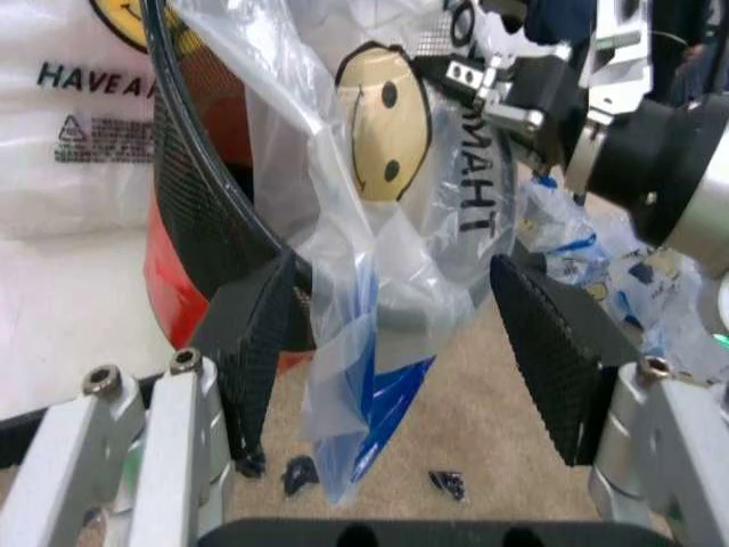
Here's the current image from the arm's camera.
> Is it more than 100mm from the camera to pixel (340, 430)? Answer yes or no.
Yes.
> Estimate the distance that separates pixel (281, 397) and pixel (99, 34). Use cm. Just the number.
42.7
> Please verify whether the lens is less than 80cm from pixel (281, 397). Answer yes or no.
Yes.
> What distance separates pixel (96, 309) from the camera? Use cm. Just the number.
43.6
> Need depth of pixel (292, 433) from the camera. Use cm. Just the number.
55.9
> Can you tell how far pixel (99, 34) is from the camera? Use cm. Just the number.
33.3
